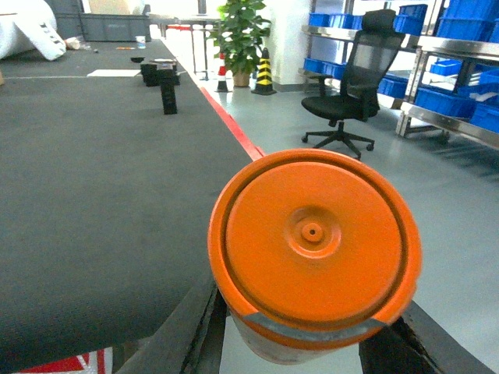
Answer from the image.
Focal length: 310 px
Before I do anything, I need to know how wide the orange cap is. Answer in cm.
It measures about 4.5cm.

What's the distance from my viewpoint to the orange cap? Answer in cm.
Somewhere near 6.6cm.

